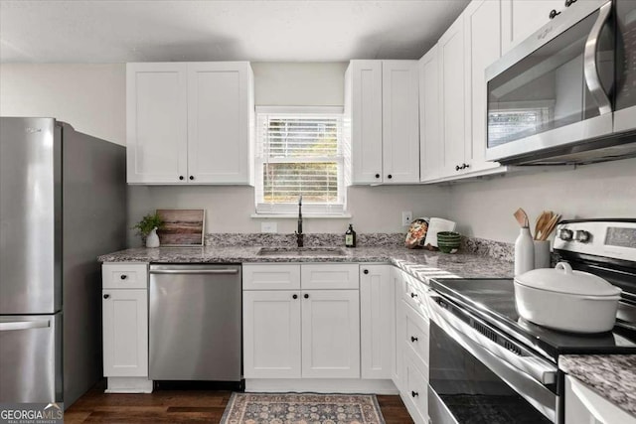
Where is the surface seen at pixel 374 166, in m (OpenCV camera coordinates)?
(0.42, -0.34, 2.60)

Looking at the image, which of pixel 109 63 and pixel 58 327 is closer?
pixel 58 327

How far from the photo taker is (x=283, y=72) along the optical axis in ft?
9.59

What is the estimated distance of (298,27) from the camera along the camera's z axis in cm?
235

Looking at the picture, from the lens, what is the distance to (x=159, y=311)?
227 centimetres

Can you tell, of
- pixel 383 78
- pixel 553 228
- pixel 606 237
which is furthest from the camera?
pixel 383 78

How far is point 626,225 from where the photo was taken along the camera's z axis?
1.21 m

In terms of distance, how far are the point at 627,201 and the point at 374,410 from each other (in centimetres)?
170

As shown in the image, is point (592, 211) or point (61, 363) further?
point (61, 363)

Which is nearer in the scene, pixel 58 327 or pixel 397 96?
pixel 58 327

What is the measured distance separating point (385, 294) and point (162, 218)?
1895 millimetres

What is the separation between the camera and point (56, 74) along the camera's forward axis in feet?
9.57

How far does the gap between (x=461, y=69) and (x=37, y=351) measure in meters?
2.91

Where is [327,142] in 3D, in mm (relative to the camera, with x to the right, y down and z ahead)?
(81, -599, 3002)

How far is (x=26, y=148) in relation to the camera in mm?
2006

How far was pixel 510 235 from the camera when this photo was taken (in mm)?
2020

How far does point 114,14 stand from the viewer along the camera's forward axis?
2.20 m

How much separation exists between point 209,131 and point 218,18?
0.76 metres

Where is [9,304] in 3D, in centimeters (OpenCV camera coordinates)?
(-177, 53, 200)

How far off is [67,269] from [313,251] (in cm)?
163

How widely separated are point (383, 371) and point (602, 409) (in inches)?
67.9

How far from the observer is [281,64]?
2.92 m

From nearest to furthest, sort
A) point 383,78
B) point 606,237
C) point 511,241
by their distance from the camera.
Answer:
point 606,237 < point 511,241 < point 383,78
